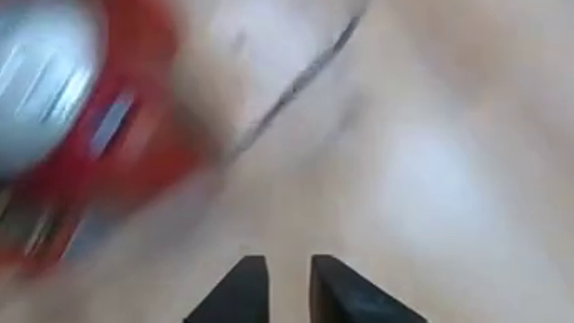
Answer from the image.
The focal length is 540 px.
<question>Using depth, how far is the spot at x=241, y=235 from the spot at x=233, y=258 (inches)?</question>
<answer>0.5</answer>
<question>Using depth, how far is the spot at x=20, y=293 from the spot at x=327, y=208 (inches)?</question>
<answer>6.9</answer>
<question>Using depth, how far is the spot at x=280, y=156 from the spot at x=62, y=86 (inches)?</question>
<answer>5.2</answer>
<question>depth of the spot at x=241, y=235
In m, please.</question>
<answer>0.269</answer>
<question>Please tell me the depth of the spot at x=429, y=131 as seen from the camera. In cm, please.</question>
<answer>26.2</answer>
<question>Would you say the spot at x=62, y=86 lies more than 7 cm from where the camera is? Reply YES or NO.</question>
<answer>YES</answer>
